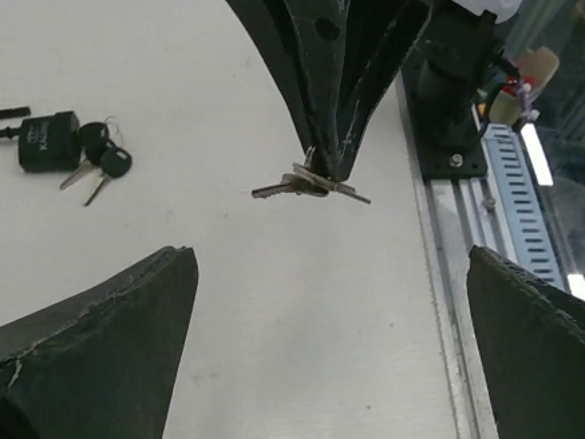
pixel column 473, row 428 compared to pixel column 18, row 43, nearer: Pixel column 473, row 428.
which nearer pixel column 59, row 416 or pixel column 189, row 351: Pixel column 59, row 416.
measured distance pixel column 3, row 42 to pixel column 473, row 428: 0.615 metres.
